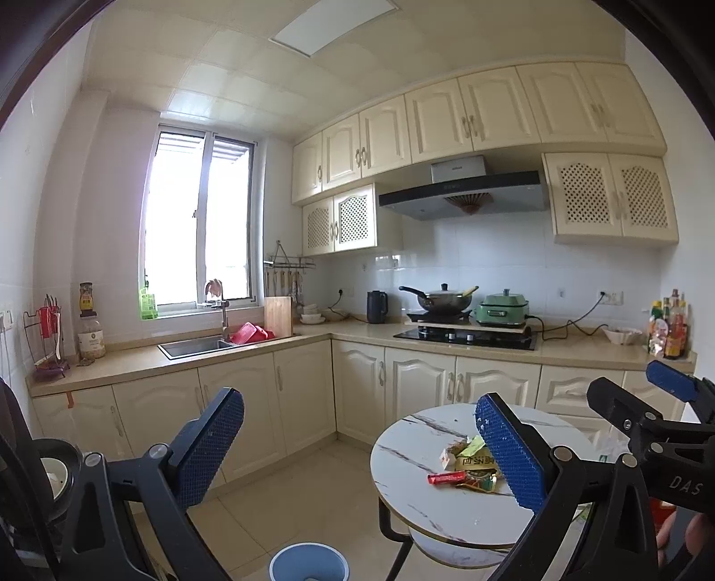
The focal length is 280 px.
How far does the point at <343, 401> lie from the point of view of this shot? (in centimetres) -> Looks like 189.5 centimetres.
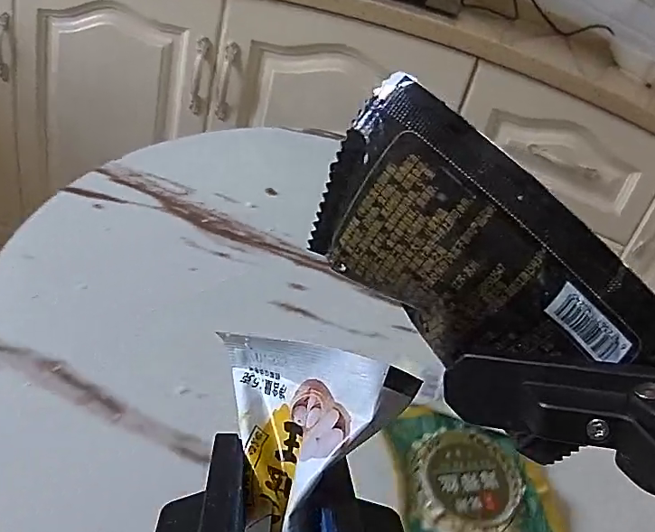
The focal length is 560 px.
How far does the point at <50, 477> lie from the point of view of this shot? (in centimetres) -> Looks like 22.7 centimetres.
